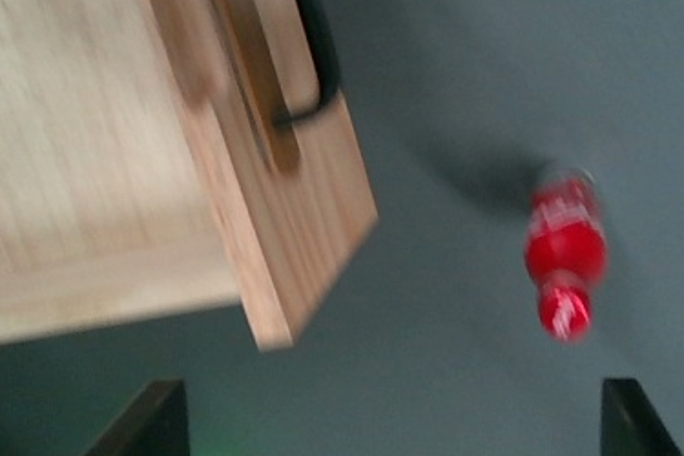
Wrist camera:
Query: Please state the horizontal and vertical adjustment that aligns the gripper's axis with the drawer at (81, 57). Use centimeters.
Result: Left 17.0 centimeters, then up 7.4 centimeters.
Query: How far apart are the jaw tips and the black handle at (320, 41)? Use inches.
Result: 6.1 inches.
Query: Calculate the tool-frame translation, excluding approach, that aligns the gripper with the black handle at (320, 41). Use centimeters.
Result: Left 3.4 centimeters, then up 8.0 centimeters.
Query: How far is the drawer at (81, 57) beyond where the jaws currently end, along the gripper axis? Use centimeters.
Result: 21.2 centimeters.
